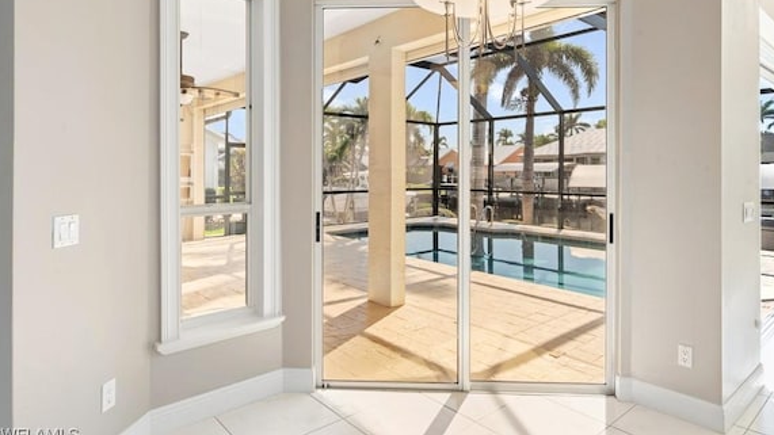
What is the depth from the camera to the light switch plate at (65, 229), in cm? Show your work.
Opposite edges: (66, 214), (65, 247)
Real size across the view ~ 13.1 cm
Size in the image = sqrt((66 - 65)**2 + (247 - 214)**2) = 33 px
Focal length ~ 480 px
Depth = focal length * real size / size in the image = 480 * 13.1 / 33 = 190.5 cm
